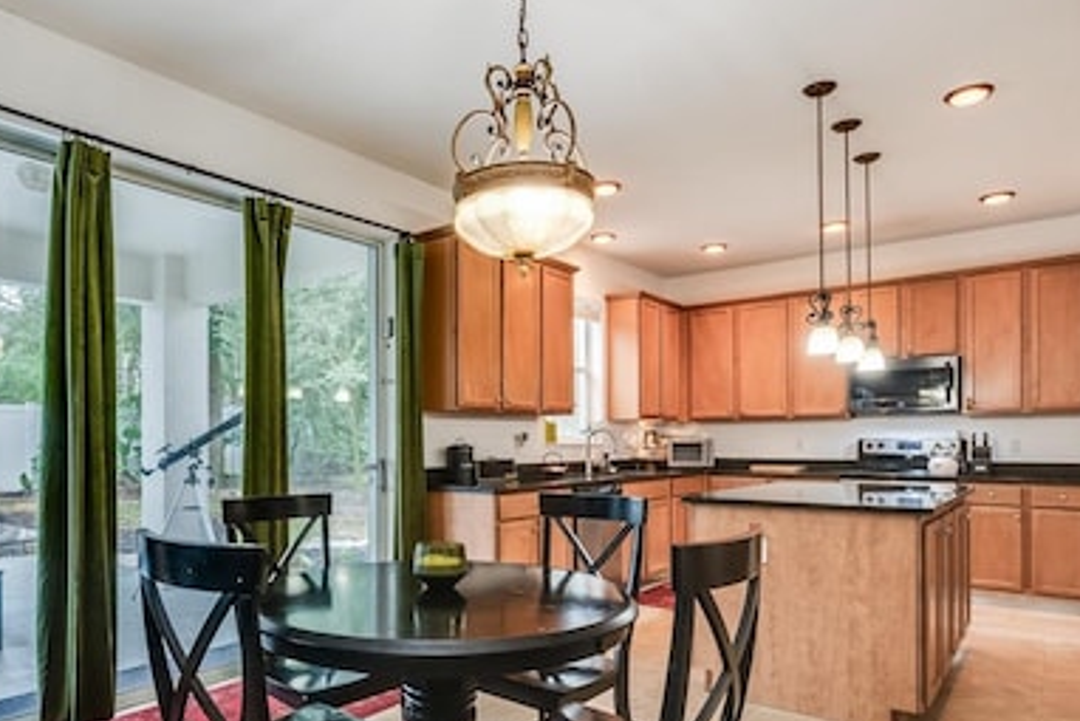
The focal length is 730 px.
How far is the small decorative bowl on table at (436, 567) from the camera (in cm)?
204.5
